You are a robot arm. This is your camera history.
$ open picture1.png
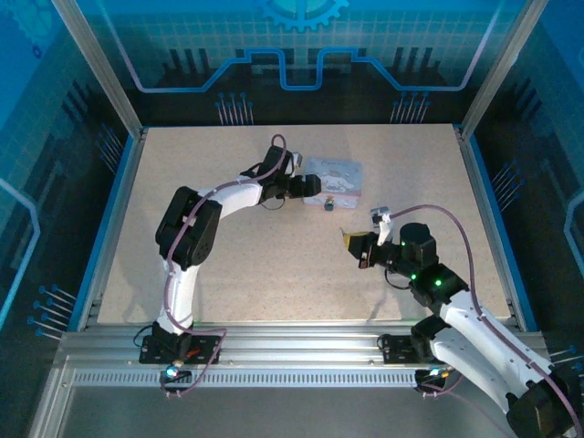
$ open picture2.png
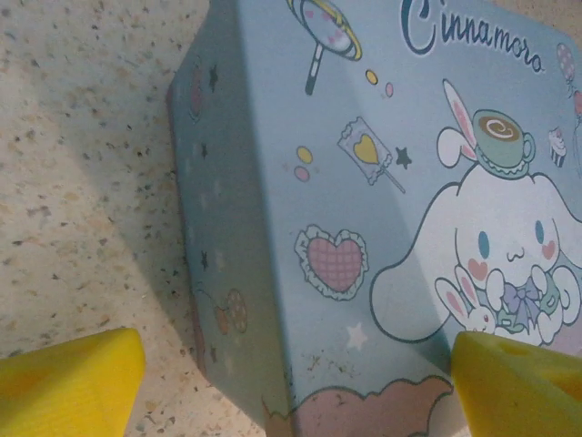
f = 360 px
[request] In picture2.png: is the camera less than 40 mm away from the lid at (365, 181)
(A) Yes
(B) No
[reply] (B) No
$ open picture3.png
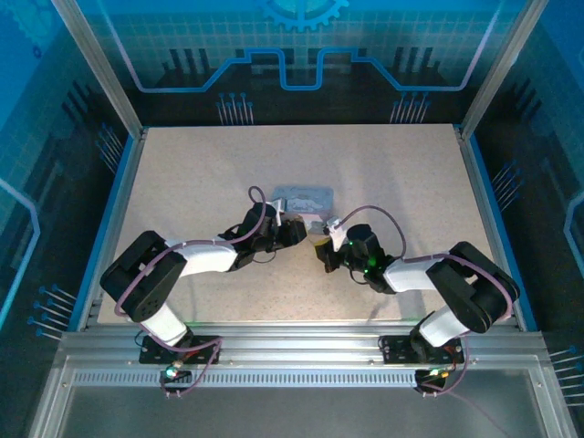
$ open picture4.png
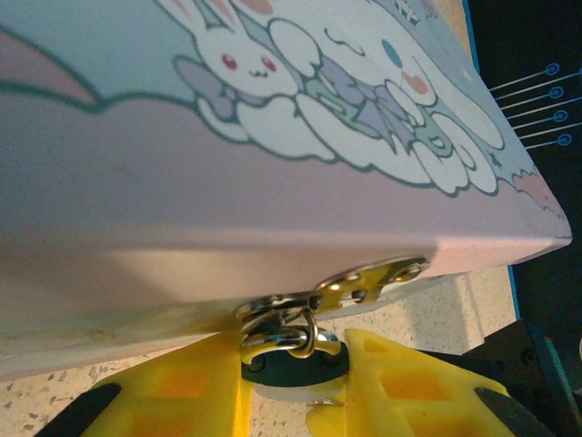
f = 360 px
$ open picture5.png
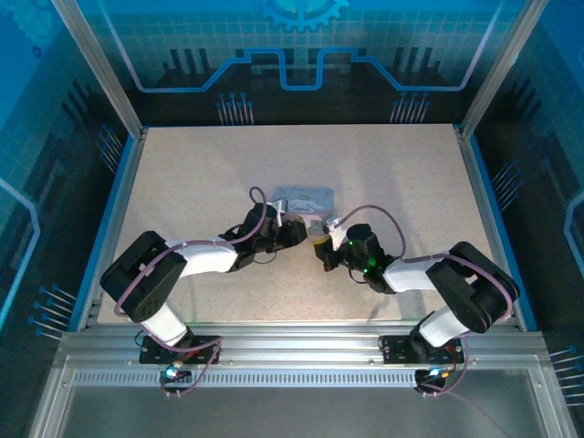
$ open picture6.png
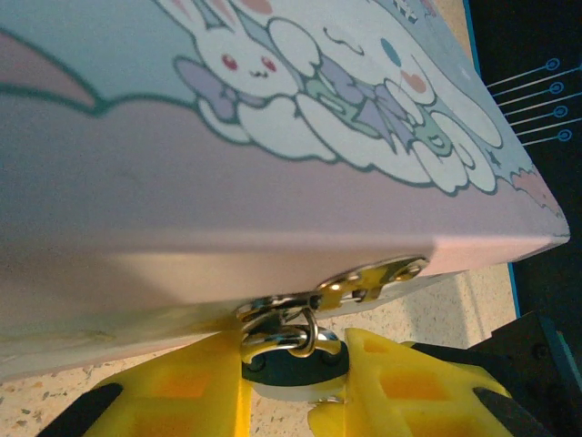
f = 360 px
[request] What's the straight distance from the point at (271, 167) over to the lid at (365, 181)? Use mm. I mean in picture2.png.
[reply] 24 mm
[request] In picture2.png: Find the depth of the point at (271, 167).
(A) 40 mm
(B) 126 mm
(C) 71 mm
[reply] (C) 71 mm
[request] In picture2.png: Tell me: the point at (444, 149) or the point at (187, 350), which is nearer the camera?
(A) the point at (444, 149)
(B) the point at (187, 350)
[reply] (A) the point at (444, 149)
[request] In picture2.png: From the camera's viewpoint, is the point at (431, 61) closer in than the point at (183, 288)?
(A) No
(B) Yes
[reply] (B) Yes
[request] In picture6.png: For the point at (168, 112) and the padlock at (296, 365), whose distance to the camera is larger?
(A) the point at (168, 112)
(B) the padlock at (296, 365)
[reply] (B) the padlock at (296, 365)
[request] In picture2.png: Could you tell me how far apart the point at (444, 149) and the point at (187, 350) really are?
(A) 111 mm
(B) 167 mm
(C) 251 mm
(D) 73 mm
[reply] (A) 111 mm
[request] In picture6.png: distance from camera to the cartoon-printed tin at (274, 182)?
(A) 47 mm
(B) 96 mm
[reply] (A) 47 mm
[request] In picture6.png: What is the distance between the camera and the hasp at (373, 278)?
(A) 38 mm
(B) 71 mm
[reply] (B) 71 mm
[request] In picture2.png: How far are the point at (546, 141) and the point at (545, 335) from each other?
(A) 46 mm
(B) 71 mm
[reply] (B) 71 mm
